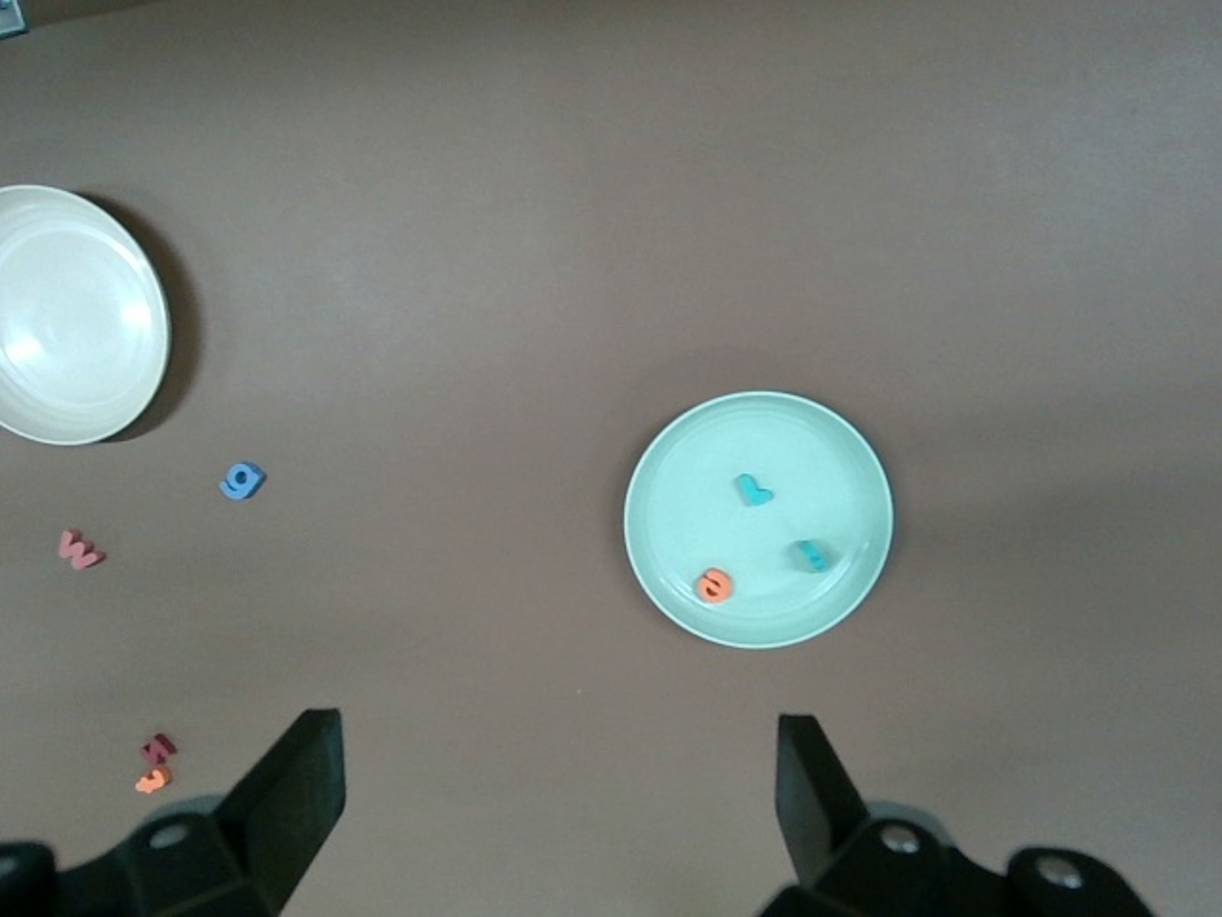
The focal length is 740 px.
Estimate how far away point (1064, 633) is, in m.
0.568
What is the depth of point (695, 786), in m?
0.624
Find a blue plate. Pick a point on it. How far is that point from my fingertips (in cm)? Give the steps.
Where the fingertips would meet: pixel (567, 730), depth ≈ 16.4 cm
Blue plate: pixel (757, 488), depth ≈ 56.5 cm
Ahead = object depth − fingertip depth = 56.5 − 16.4 = 40.1 cm
Right of the fingertips ≈ 11.9 cm
Down from the fingertips ≈ -3.9 cm
Distance = √(ahead² + right² + down²) = √(40.1² + 11.9² + (-3.9)²) = 42.0 cm
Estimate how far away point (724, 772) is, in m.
0.619
